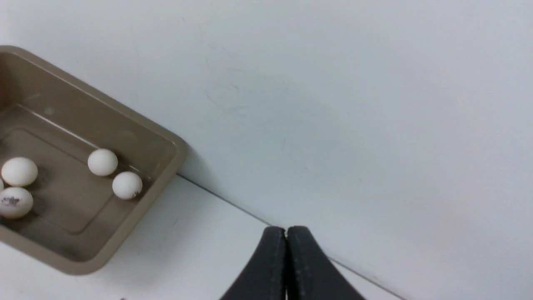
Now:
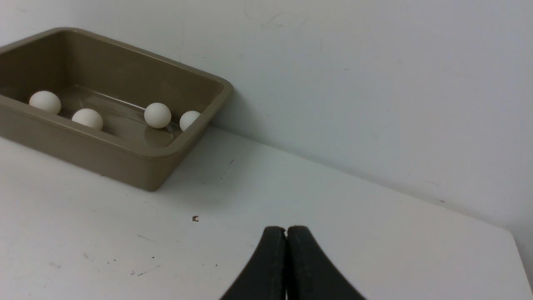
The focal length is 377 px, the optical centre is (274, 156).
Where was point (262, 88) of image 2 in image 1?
[219, 155]
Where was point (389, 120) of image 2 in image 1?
[342, 216]
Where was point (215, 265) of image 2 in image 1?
out of view
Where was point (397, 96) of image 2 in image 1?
[352, 203]
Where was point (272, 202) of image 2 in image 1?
[210, 280]
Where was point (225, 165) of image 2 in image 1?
[171, 227]
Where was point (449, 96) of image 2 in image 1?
[401, 219]
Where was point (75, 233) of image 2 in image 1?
out of view
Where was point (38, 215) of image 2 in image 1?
out of view
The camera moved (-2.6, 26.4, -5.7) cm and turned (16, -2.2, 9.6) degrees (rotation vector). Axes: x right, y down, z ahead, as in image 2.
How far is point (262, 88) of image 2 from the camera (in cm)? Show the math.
Match in image 1: (219, 155)
Lens distortion: small
Corrected for the turn = (219, 155) rotated by (-16, 2.2, -9.6) degrees = (241, 271)
Parallax in y = 271 - 88 = 183 px
Pixels from centre = 271 - 156 = 115 px
Depth = (focal length × move down - pixels from centre × move ahead) / parallax = (377 × 26.4 - 115 × (-5.7)) / 183 = (9952.8 - (-655.5)) / 183 = 10608.3 / 183 = 58.0 cm
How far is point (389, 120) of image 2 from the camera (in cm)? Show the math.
Match in image 1: (342, 216)
Lens distortion: small
Corrected for the turn = (342, 216) rotated by (-16, 2.2, -9.6) degrees = (383, 317)
Parallax in y = 317 - 120 = 197 px
Pixels from centre = 317 - 156 = 161 px
Depth = (focal length × move down - pixels from centre × move ahead) / parallax = (377 × 26.4 - 161 × (-5.7)) / 197 = (9952.8 - (-917.7)) / 197 = 10870.5 / 197 = 55.2 cm
